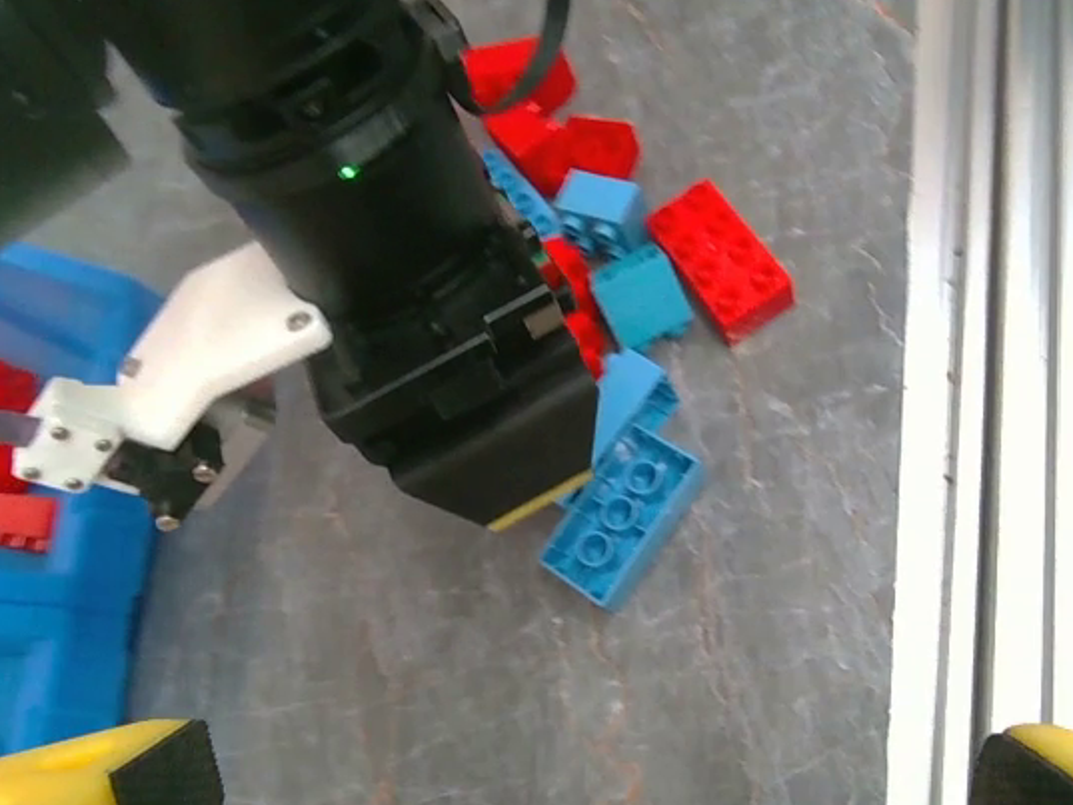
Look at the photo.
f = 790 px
the light-blue plastic brick near <602, 210> width, estimated: 3.9 centimetres.
the red studs-up brick near <730, 270> span: 6.5 centimetres.
3D distance between the red studs-up brick near <730, 270> and the red lego near <6, 520>: 34.9 centimetres.
the red studs-up brick near <730, 270> width: 3.3 centimetres.
depth reading for the light-blue plastic brick near <602, 210>: 32.1 centimetres.
